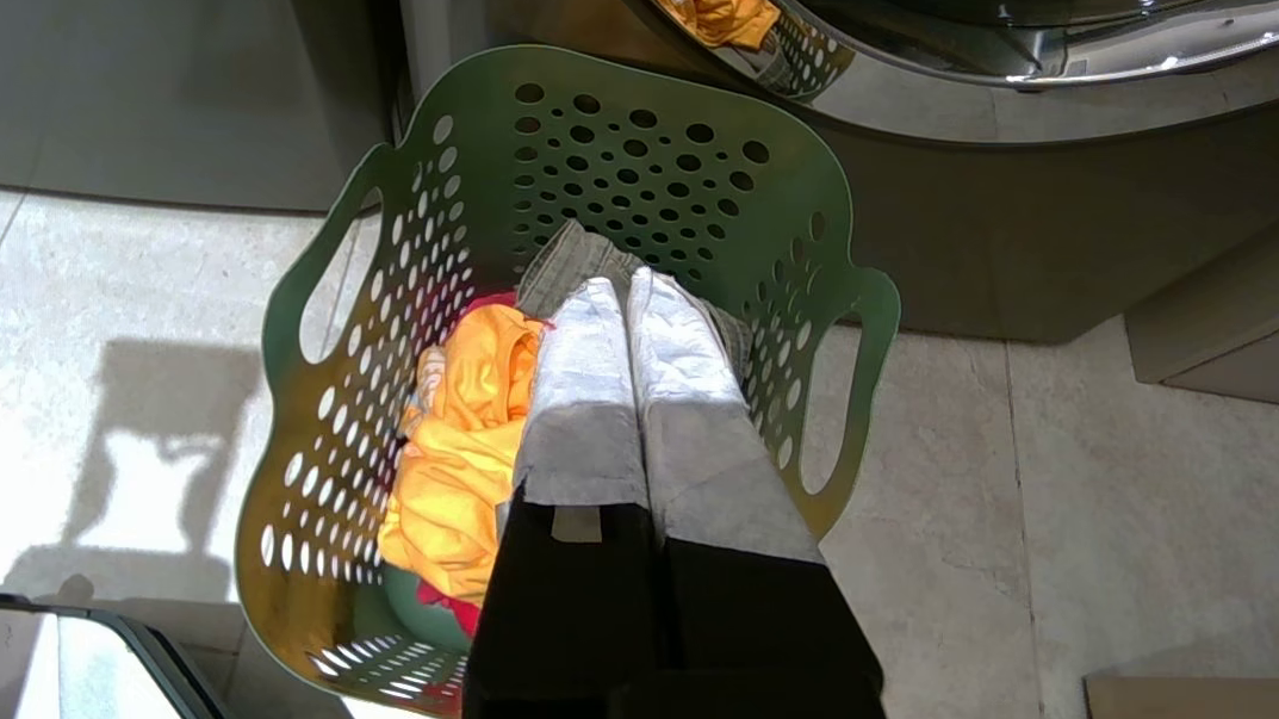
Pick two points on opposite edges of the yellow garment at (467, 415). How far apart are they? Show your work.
Real size ≈ 20.9 cm
Opposite edges: (428, 582), (493, 306)
Size in pixels = sqrt((493 - 428)^2 + (582 - 306)^2) = 284 px
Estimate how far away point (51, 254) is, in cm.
76.0
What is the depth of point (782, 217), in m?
0.53
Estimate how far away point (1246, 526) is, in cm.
74.3
